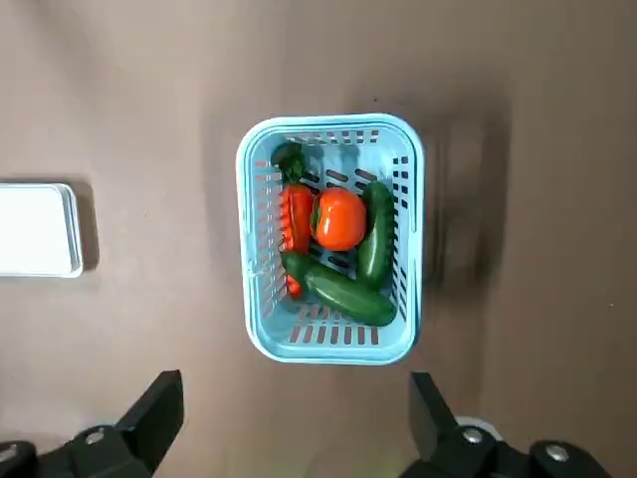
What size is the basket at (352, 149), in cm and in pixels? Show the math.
True size ≈ 27.4 cm
Opposite edges: (330, 117), (330, 362)
Apparent size = 362 - 117 = 245 px
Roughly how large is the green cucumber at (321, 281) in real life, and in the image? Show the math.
True size ≈ 16.7 cm
Opposite edges: (281, 260), (392, 319)
Apparent size = √((392 - 281)² + (319 - 260)²) = 126 px
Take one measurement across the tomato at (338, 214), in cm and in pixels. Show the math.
True size ≈ 8.2 cm
Opposite edges: (338, 187), (338, 250)
Apparent size = 250 - 187 = 63 px
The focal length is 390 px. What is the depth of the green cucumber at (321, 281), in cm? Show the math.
Distance = focal length · true size / apparent size = 390 · 16.7 / 126 = 51.7 cm
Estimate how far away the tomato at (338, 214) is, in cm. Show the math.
Distance = focal length · true size / apparent size = 390 · 8.2 / 63 = 50.8 cm
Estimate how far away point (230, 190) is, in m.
0.573
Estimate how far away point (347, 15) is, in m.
0.511
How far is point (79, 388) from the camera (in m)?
0.667
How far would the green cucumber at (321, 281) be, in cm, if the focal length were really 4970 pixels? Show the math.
Distance = focal length · true size / apparent size = 4970 · 16.7 / 126 = 658.7 cm
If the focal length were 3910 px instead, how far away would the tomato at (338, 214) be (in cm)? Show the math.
Distance = focal length · true size / apparent size = 3910 · 8.2 / 63 = 508.9 cm
